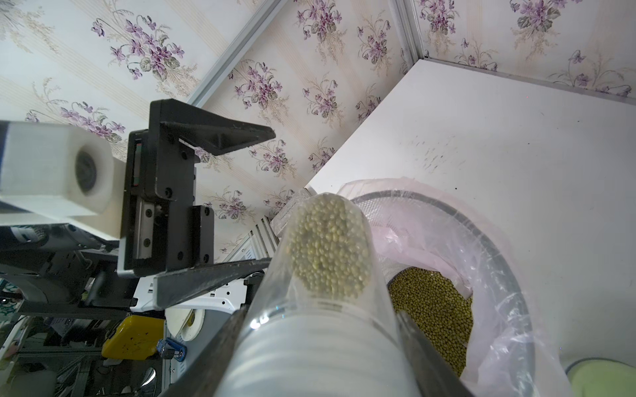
Question: Estimate how far from the lens the point at (164, 171) is. Measure in centimeters. No need to be exact.
Answer: 16

Question: Estimate depth: the point at (287, 171). Measure in centimeters. No need to be exact.
Answer: 77

Question: is the point at (190, 89) further away than 30 cm from cam
Return a boolean.
Answer: True

